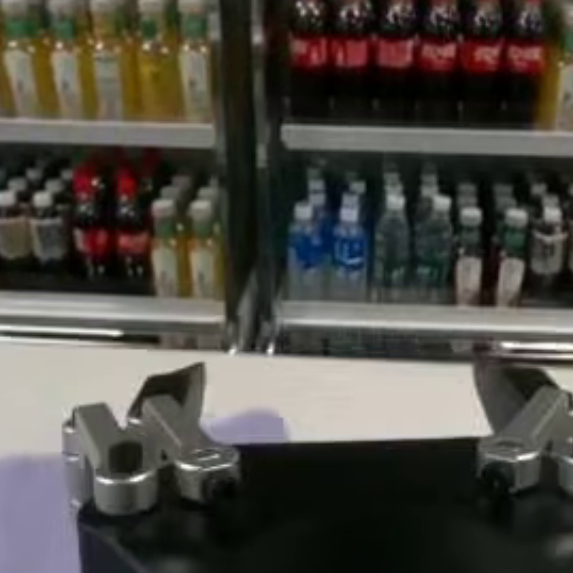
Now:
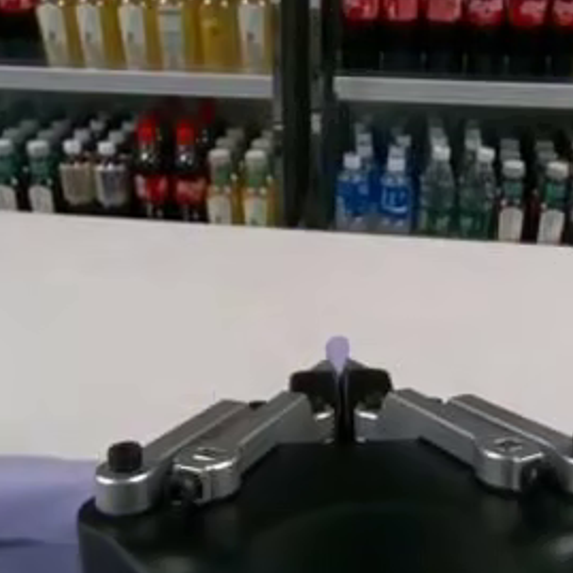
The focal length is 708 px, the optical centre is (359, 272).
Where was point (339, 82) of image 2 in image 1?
[287, 130]
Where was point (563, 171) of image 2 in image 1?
[522, 219]
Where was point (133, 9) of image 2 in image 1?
[66, 56]
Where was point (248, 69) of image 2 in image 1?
[190, 117]
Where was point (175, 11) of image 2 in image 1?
[112, 58]
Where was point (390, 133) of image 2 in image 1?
[344, 179]
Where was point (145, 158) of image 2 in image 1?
[84, 210]
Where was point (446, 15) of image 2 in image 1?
[397, 61]
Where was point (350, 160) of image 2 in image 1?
[301, 210]
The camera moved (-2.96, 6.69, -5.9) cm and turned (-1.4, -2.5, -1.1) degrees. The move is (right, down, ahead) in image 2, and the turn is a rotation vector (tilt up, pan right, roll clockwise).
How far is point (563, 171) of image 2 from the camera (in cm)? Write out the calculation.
Same point in image 1: (522, 219)
Lens distortion: small
Without the rotation = (522, 219) rotated by (1.4, 2.5, 1.1) degrees = (556, 204)
Parallax in y = 204 - 171 = 33 px
Pixels from centre = 204 - 272 = -68 px
Depth = (focal length * move down - pixels from centre * move ahead) / parallax = (708 * 6.69 - (-68) * (-5.9)) / 33 = (4736.52 - 401.2) / 33 = 4335.32 / 33 = 131.4 cm
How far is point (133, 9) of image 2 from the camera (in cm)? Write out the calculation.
Same point in image 1: (66, 56)
Lens distortion: small
Without the rotation = (66, 56) rotated by (1.4, 2.5, 1.1) degrees = (104, 35)
Parallax in x = 104 - 133 = -29 px
Pixels from centre = 104 - 359 = -255 px
Depth = (focal length * move right - pixels from centre * move ahead) / parallax = (708 * (-2.96) - (-255) * (-5.9)) / (-29) = (-2095.68 - 1504.5) / (-29) = -3600.18 / (-29) = 124.1 cm
